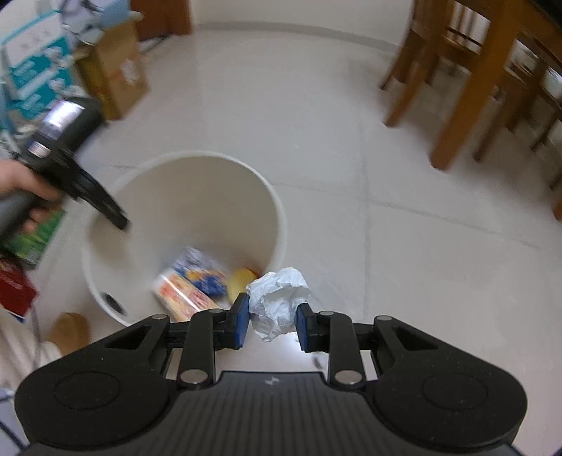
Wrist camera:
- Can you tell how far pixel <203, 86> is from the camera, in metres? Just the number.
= 0.908
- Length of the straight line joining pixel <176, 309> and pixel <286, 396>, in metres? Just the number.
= 0.384
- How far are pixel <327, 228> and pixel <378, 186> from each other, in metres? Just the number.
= 0.220
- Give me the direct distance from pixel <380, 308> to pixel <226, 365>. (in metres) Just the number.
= 0.329
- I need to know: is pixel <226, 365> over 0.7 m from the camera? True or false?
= False
